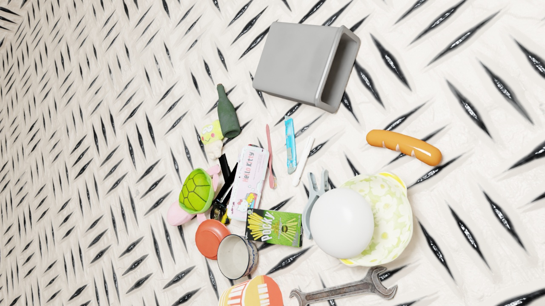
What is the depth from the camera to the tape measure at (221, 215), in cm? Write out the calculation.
Edges: (222, 204), (222, 223)
Real size across the line of sight: about 5.6 cm
Apparent size = 223 - 204 = 19 px
Focal length: about 390 px
Depth = focal length * real size / apparent size = 390 * 5.6 / 19 = 114.9 cm
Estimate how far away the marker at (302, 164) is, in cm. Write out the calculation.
Edges: (311, 136), (293, 186)
Real size across the line of sight: about 13.3 cm
Apparent size = sqrt((311 - 293)^2 + (186 - 136)^2) = 53 px
Depth = focal length * real size / apparent size = 390 * 13.3 / 53 = 97.9 cm
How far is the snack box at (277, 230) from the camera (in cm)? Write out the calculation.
Edges: (245, 224), (302, 231)
Real size across the line of sight: about 14.3 cm
Apparent size = sqrt((302 - 245)^2 + (231 - 224)^2) = 57 px
Depth = focal length * real size / apparent size = 390 * 14.3 / 57 = 97.8 cm
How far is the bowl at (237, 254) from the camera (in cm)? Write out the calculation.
Edges: (235, 234), (235, 279)
Real size across the line of sight: about 12.0 cm
Apparent size = 279 - 234 = 45 px
Depth = focal length * real size / apparent size = 390 * 12.0 / 45 = 104.0 cm
